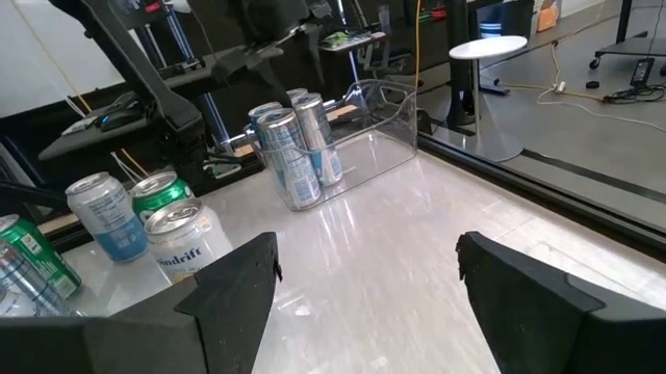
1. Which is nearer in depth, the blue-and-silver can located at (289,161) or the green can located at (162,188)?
The green can
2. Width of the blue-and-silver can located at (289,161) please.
54 millimeters
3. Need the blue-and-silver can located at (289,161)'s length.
142 millimeters
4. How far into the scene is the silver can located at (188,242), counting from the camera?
292 millimeters
